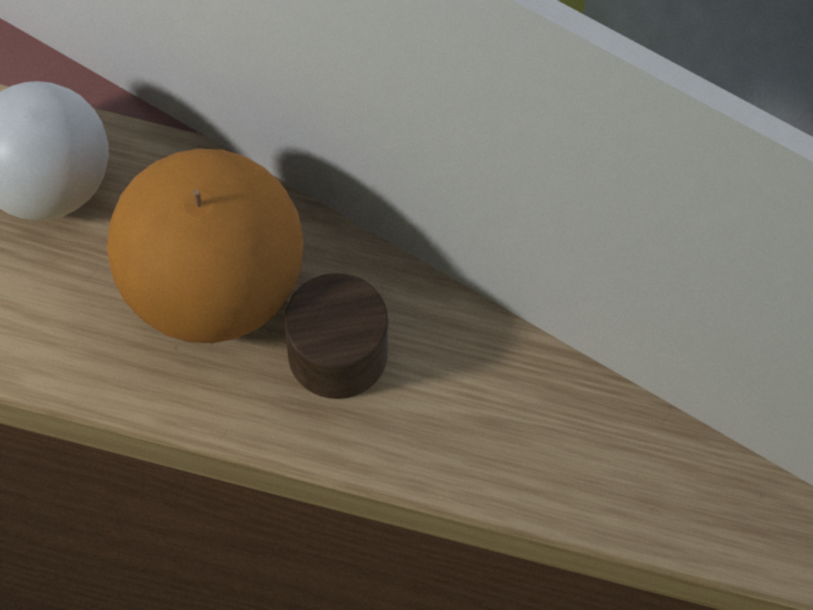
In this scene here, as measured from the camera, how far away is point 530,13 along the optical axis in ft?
2.093

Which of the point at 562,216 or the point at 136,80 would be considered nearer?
the point at 562,216

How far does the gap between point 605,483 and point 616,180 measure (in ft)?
0.521

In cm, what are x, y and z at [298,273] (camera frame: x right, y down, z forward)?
(-4.3, -1.3, 80.5)

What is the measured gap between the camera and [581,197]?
71.9 centimetres

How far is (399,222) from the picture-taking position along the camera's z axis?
0.826m

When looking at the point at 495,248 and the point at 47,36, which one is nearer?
the point at 495,248

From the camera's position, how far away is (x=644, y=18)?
89.1cm

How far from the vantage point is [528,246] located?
77.5 cm

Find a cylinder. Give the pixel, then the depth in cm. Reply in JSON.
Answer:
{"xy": [336, 335], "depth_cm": 79.2}

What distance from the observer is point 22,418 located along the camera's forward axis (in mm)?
828

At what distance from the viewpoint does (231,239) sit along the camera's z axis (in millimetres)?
771

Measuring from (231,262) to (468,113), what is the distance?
11.7cm

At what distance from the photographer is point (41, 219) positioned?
82.9 cm

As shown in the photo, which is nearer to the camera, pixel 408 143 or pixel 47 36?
pixel 408 143

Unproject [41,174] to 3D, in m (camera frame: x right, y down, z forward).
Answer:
(-0.145, -0.052, 0.806)

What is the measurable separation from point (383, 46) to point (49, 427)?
0.230 m

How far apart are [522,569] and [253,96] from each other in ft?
3.087
